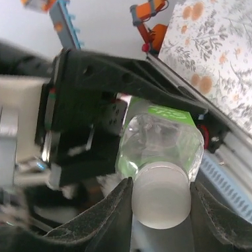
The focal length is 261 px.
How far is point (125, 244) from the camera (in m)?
0.111
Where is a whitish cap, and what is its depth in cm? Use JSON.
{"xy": [162, 210], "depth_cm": 14.0}
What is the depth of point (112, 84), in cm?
18.9
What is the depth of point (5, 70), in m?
0.215
